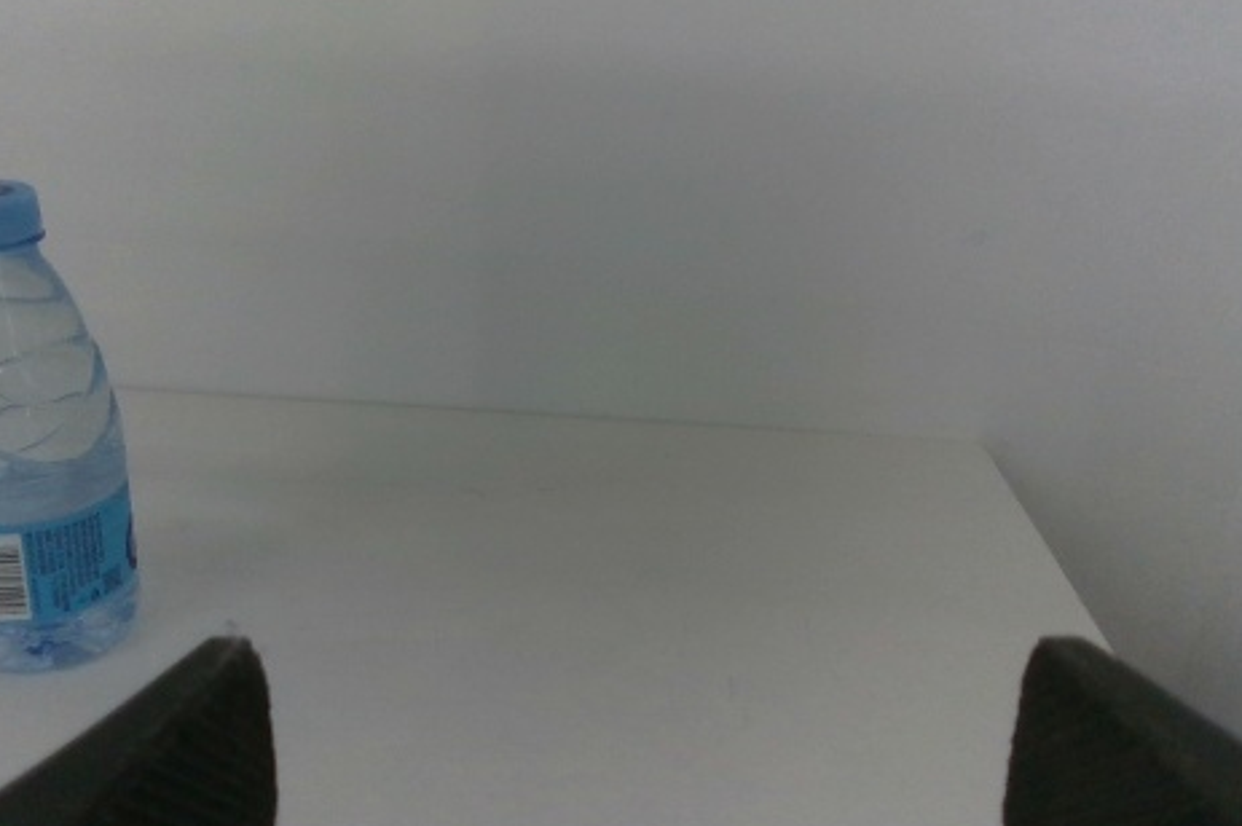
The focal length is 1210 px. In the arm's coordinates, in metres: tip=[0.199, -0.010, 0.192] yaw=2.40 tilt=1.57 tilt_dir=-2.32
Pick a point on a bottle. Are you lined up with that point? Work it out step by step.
Bottle: at (9, 414)
Going straight down, the gripper lands: below the picture
Offset right in the picture ≈ -0.184 m
Offset up in the picture ≈ 0.263 m
Picture right, in the arm's axes = (cos(yaw), sin(yaw)) = (cos(2.40), sin(2.40)) = (-0.737, 0.675)
Picture up, in the arm's axes = (-sin(yaw), cos(yaw)) = (-0.675, -0.737)
Move = offset right × picture right + offset up × picture up = -0.184 × (-0.737, 0.675) + 0.263 × (-0.675, -0.737) = (-0.042, -0.318) m
Target = tip + move = (0.199, -0.010) + (-0.042, -0.318) = (0.157, -0.328) m
Distance to move = √((-0.042)² + (-0.318)²) = 0.321 m
Lined up (within 0.02 m)? 0.321 ≥ 0.02, so no
